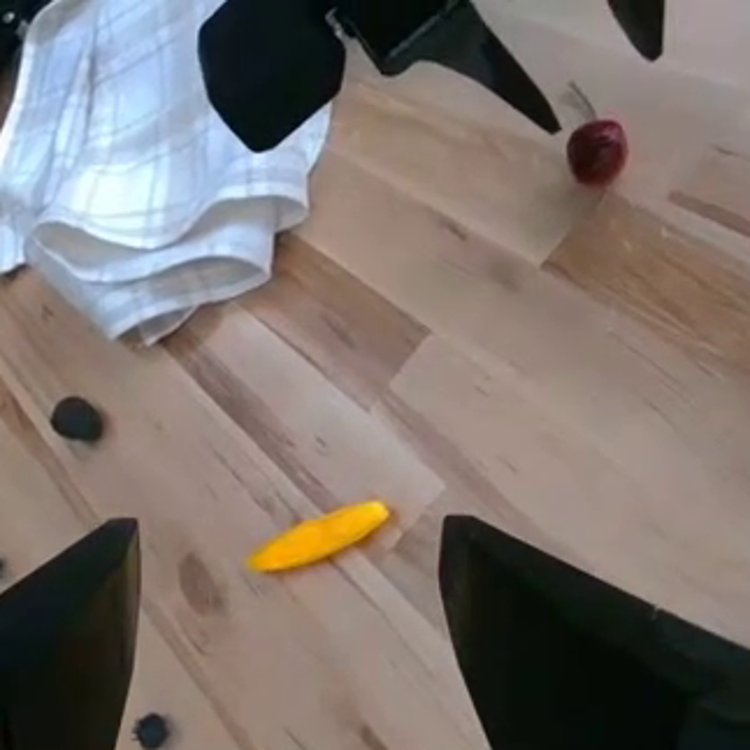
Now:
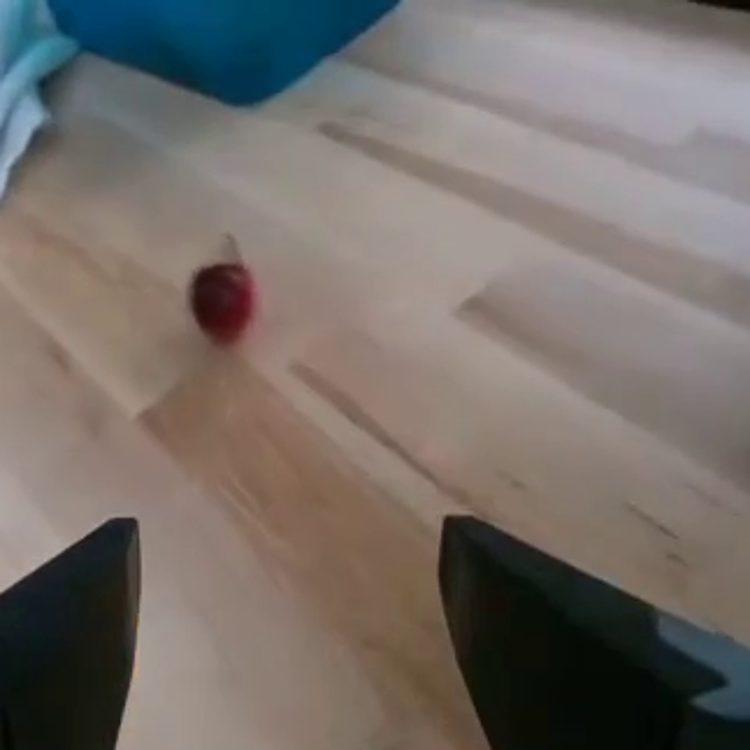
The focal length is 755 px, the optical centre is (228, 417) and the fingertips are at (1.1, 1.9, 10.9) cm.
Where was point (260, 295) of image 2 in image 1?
[628, 140]
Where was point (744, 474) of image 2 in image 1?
out of view
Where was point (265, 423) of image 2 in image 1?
[661, 249]
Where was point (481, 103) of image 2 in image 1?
out of view
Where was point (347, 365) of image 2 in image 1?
[721, 183]
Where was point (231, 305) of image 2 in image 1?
[610, 160]
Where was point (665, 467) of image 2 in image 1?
out of view
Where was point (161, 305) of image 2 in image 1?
[525, 162]
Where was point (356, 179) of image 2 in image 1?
out of view
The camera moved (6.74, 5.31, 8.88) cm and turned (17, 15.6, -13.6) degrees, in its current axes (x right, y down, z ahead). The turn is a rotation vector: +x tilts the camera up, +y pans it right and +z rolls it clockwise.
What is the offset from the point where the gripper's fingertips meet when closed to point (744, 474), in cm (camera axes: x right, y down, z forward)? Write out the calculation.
In image 1: out of view, so can't triangulate
Estimated depth ≈ 17.4 cm
Right of the camera = (x - centre x) · depth / focal length = (744 - 228) · 17.4 / 755 = 11.9 cm
Down from the camera = (y - centre y) · depth / focal length = (474 - 417) · 17.4 / 755 = 1.3 cm
From the fingertips = (right, down, depth) - fingertips = (11.9, 1.3, 17.4) - (1.1, 1.9, 10.9) = (10.8, -0.6, 6.5) cm
Is that point where the fingertips would close? no
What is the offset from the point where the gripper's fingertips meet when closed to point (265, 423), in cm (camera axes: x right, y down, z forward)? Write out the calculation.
In image 1: (661, 249)
Lens distortion: small
Without the rotation = (661, 249) rotated by (-17, -15.6, 13.6) degrees = (418, 553)
Disparity in x = 418 - 265 = 153 px
Pixels from centre = 418 - 228 = 190 px
Depth = (focal length · move right - pixels from centre · move ahead) / disparity = (755 · 6.74 - 190 · 8.88) / 153 = (5088.7 - 1687.2) / 153 = 3401.5 / 153 = 22.2 cm
Right of the camera = (x - centre x) · depth / focal length = (265 - 228) · 22.2 / 755 = 1.1 cm
Down from the camera = (y - centre y) · depth / focal length = (423 - 417) · 22.2 / 755 = 0.2 cm
From the fingertips = (right, down, depth) - fingertips = (1.1, 0.2, 22.2) - (1.1, 1.9, 10.9) = (0.0, -1.7, 11.3) cm
Is that point where the fingertips would close? no
